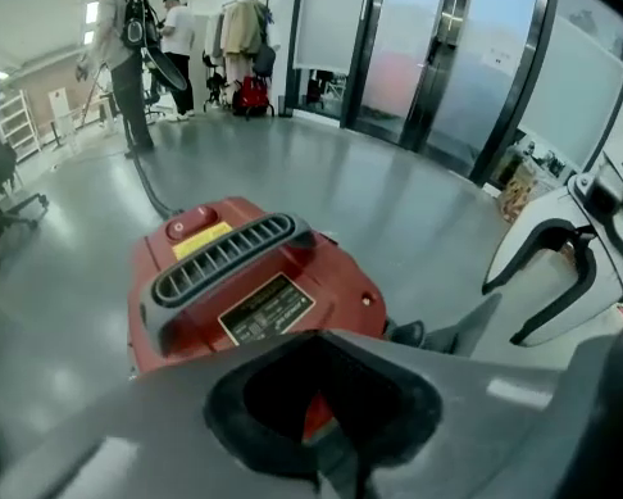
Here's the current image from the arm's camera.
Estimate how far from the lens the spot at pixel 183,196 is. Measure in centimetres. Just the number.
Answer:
87.6
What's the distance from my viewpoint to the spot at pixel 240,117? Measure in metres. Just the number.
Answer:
1.933
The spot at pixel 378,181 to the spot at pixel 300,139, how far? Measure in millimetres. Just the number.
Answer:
837
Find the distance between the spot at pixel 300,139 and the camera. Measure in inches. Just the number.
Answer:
61.0
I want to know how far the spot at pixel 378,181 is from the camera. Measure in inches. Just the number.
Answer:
47.4
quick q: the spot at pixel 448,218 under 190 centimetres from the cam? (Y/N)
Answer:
Y
